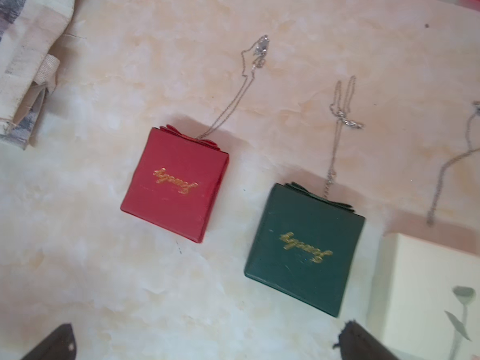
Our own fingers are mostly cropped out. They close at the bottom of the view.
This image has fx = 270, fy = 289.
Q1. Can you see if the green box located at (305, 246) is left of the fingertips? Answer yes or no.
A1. no

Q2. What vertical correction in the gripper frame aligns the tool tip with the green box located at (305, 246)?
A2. down: 0.066 m

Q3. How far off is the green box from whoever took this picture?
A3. approximately 0.244 m

